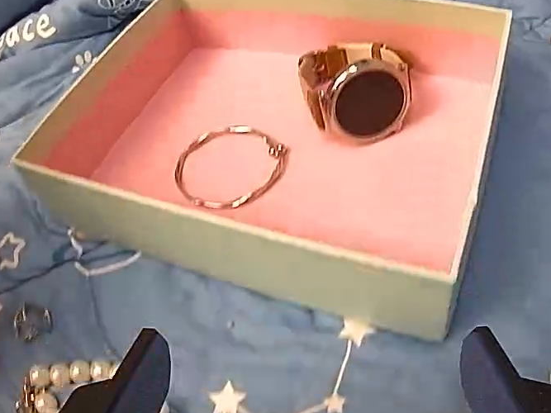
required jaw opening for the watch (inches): 1.9
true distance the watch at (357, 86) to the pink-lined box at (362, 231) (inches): 2.5
